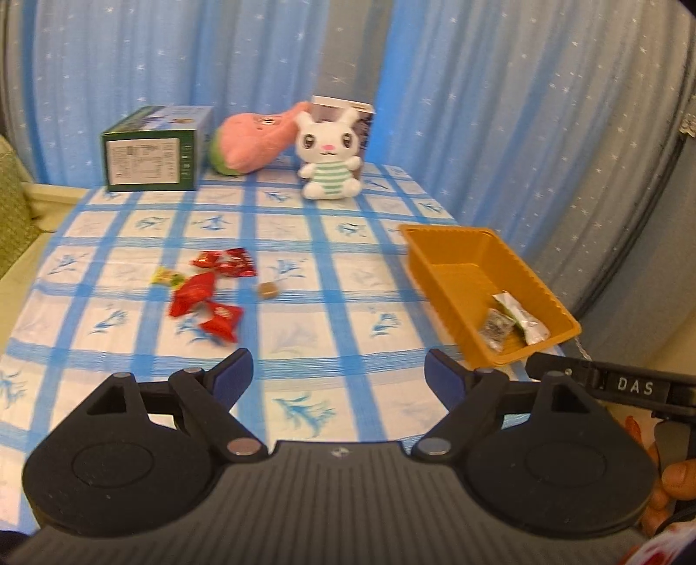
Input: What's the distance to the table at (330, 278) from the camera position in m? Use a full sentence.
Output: Measured from the camera, the table at (330, 278) is 0.484 metres away.
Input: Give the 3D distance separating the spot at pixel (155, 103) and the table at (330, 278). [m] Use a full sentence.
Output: A string stretched from the spot at pixel (155, 103) to the table at (330, 278) would measure 0.824 metres.
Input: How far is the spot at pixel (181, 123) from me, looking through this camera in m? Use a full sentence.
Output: The z-distance from the camera to the spot at pixel (181, 123) is 0.554 metres.
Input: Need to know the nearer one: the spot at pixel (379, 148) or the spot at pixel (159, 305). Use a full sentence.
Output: The spot at pixel (379, 148) and the spot at pixel (159, 305) differ in depth, and the closer of them is the spot at pixel (159, 305).
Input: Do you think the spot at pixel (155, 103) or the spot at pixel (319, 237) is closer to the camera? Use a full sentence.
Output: From the camera's viewpoint, the closer of the spot at pixel (155, 103) and the spot at pixel (319, 237) is the spot at pixel (319, 237).
